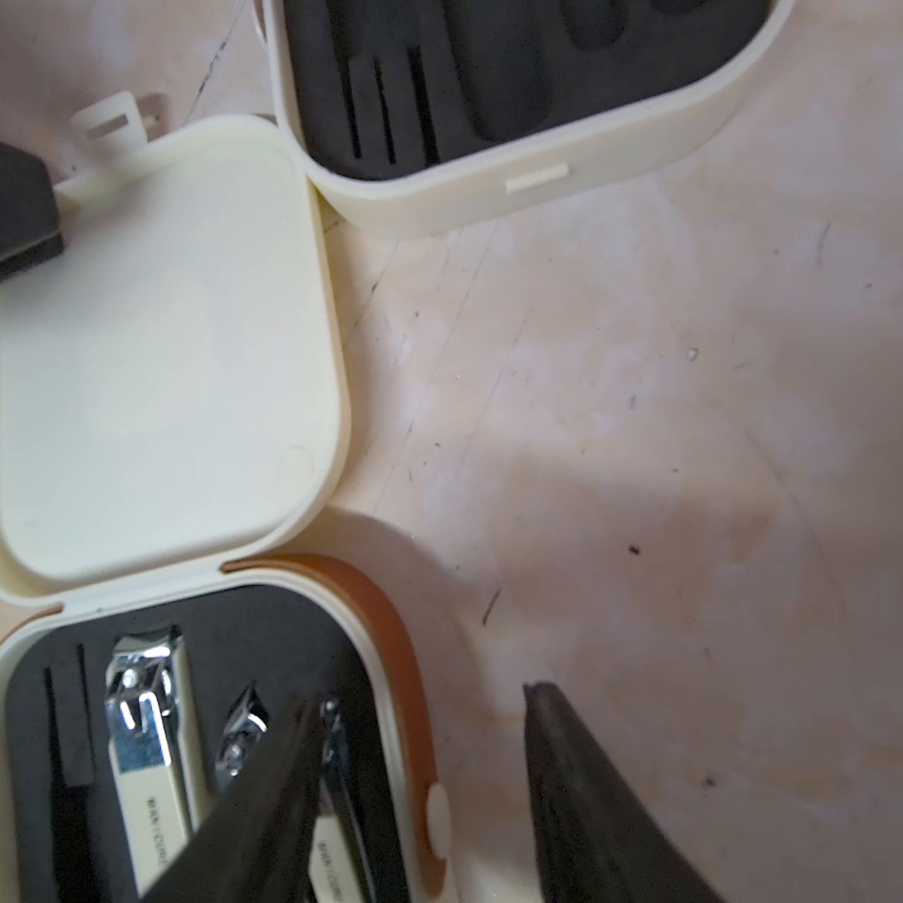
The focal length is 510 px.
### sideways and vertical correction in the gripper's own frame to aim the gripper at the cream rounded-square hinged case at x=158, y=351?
6.9 centimeters to the left, 4.9 centimeters up

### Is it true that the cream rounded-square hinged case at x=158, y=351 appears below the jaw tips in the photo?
no

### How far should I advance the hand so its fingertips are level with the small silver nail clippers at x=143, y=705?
approx. 1.6 centimeters

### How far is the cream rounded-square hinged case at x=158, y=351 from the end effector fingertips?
approx. 10.8 centimeters

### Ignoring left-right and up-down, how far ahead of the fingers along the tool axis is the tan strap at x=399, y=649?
approx. 1.9 centimeters

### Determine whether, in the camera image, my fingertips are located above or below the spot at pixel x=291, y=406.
below

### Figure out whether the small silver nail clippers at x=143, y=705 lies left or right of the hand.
left

